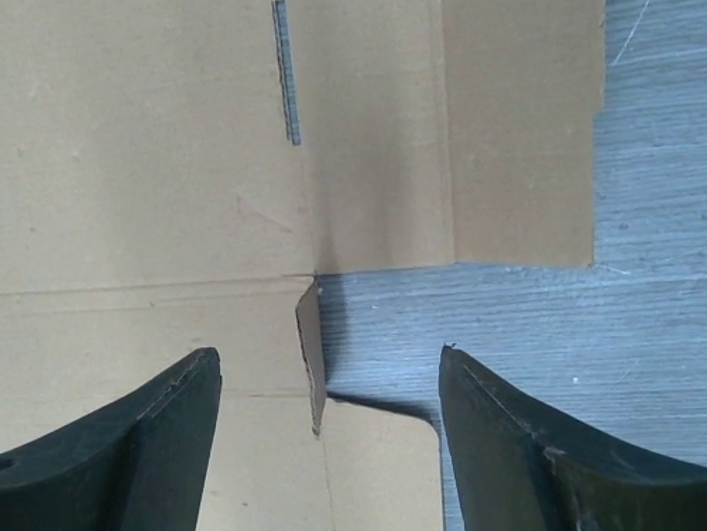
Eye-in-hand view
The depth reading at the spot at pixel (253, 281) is 26.7 centimetres.
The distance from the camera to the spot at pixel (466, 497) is 11.9 centimetres.
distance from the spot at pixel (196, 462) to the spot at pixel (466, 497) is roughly 6.1 centimetres
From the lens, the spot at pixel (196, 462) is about 12.3 centimetres away.
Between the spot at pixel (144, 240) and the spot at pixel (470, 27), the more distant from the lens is the spot at pixel (144, 240).
